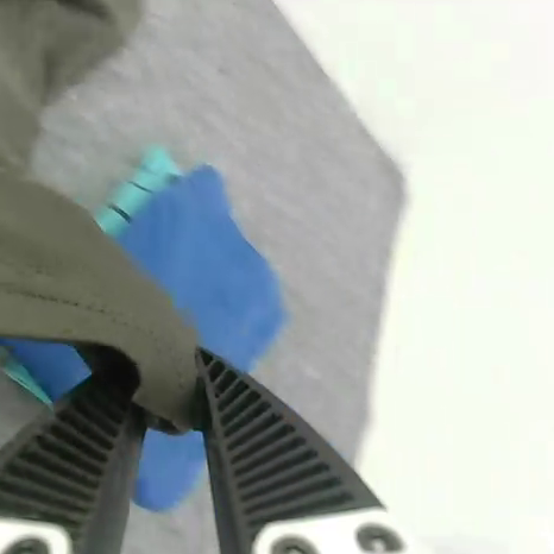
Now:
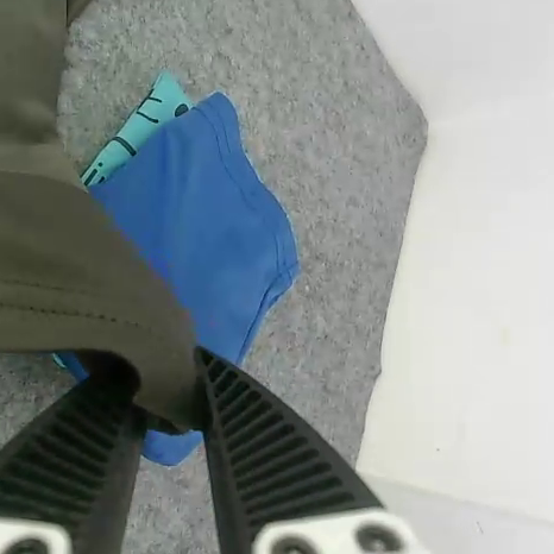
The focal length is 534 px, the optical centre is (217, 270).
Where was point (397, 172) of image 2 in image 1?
[379, 228]
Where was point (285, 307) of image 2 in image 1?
[275, 357]
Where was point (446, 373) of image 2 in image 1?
[434, 421]
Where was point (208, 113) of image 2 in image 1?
[197, 181]
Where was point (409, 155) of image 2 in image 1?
[390, 211]
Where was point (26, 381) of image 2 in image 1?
hidden
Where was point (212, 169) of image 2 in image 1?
[200, 231]
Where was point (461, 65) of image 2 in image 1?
[433, 130]
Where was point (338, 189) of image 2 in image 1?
[322, 245]
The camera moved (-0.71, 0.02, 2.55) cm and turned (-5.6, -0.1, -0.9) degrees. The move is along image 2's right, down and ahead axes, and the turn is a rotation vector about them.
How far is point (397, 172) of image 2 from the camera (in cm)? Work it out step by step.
Match in image 1: (379, 228)
Lens distortion: small
With the camera's turn undone = (379, 228) rotated by (5.6, 0.1, 0.9) degrees = (383, 177)
Parallax in x = 383 - 397 = -14 px
Pixels from centre = 383 - 217 = 166 px
Depth = (focal length × move right - pixels from centre × move ahead) / parallax = (534 × (-0.71) - 166 × 2.55) / (-14) = (-379.14 - 423.3) / (-14) = -802.44 / (-14) = 57.3 cm
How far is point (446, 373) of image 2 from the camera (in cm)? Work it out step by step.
Match in image 1: (434, 421)
Lens distortion: small
With the camera's turn undone = (434, 421) rotated by (5.6, 0.1, 0.9) degrees = (428, 369)
Parallax in x = 428 - 446 = -18 px
Pixels from centre = 428 - 217 = 211 px
Depth = (focal length × move right - pixels from centre × move ahead) / parallax = (534 × (-0.71) - 211 × 2.55) / (-18) = (-379.14 - 538.05) / (-18) = -917.19 / (-18) = 51.0 cm
